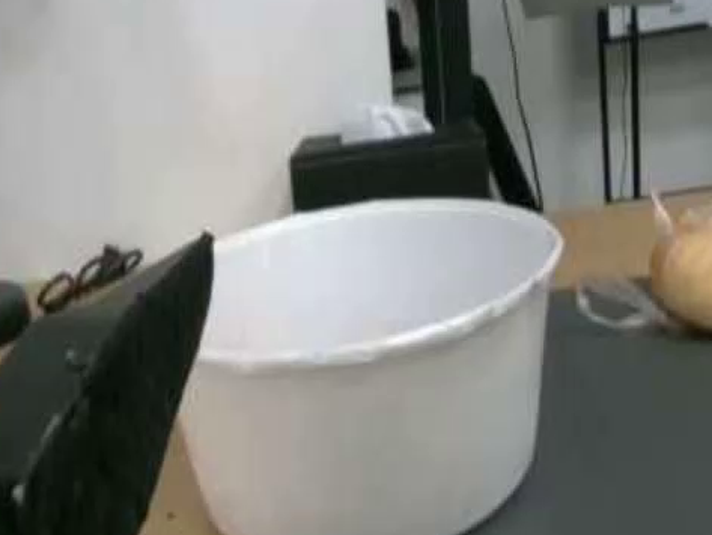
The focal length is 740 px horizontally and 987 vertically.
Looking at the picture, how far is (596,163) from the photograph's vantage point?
10.115ft

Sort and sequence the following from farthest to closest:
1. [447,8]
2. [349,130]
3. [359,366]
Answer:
[447,8] > [349,130] > [359,366]

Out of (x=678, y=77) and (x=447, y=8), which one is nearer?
(x=447, y=8)

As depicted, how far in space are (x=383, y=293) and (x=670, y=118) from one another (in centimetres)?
291.9

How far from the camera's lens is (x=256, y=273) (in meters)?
0.487

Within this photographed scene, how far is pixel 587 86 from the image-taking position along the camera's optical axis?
301.9 cm

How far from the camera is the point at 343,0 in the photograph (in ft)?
2.725

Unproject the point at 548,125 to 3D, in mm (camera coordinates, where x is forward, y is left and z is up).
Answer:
(3057, -824, 454)

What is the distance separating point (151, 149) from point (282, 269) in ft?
1.420

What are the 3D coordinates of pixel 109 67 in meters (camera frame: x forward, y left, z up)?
(0.858, 0.275, 0.169)

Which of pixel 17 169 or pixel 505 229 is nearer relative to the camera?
pixel 505 229

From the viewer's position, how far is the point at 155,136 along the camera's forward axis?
2.852 ft

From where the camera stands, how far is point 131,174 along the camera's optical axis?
879mm

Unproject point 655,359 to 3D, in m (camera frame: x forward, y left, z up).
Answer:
(0.474, -0.202, -0.046)

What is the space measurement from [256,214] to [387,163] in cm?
20.9

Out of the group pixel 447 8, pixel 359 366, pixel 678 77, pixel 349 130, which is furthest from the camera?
pixel 678 77

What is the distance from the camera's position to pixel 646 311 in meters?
0.532

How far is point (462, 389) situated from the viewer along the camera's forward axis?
0.318 meters

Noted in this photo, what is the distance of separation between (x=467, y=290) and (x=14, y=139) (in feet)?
2.050

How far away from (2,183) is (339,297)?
0.560 m

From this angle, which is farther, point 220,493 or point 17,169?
point 17,169

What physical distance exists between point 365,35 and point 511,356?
0.556 meters

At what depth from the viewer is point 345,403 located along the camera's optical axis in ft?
1.007
